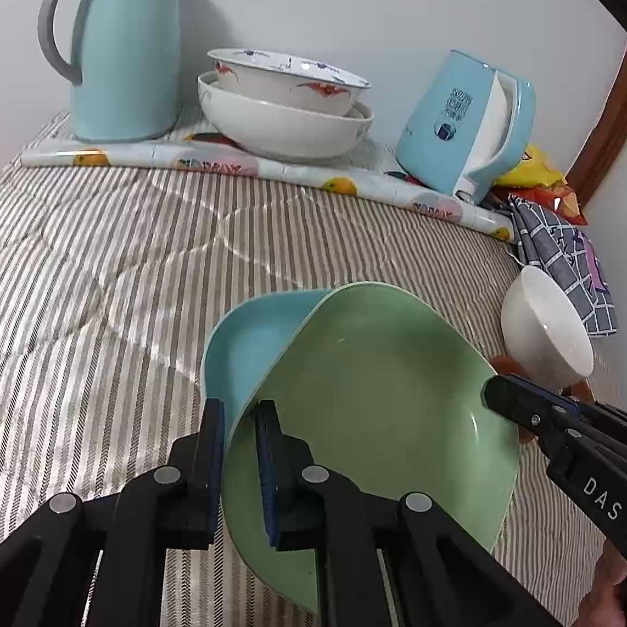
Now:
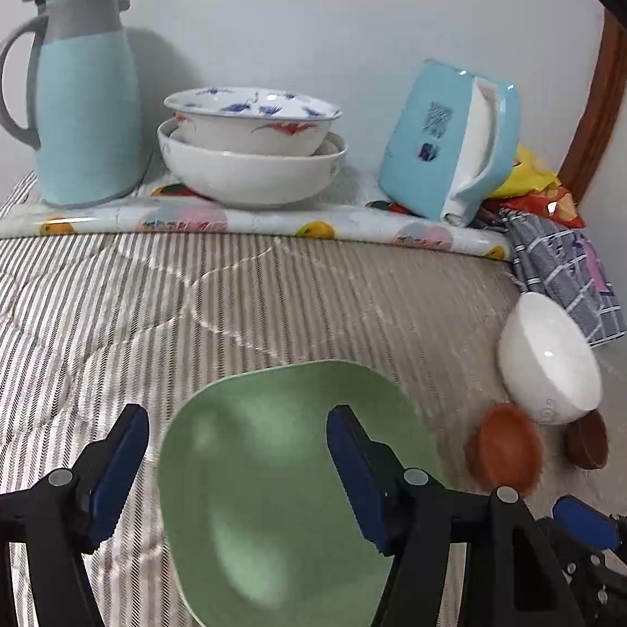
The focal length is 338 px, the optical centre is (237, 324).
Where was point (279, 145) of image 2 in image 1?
[314, 104]
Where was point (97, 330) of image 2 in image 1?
[131, 250]
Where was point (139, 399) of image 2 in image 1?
[172, 314]
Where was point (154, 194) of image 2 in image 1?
[186, 139]
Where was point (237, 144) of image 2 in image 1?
[276, 98]
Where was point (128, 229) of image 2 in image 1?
[163, 165]
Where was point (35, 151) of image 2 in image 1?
[75, 87]
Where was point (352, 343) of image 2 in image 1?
hidden
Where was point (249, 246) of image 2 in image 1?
[277, 191]
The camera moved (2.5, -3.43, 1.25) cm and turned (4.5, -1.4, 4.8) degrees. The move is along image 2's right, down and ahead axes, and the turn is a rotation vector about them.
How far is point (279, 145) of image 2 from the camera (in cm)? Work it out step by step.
Same point in image 1: (314, 104)
Lens distortion: too large to triangulate
Estimated depth ≈ 25.4 cm
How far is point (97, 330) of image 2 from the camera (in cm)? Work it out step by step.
Same point in image 1: (131, 250)
Lens distortion: too large to triangulate
Estimated depth ≈ 23.1 cm
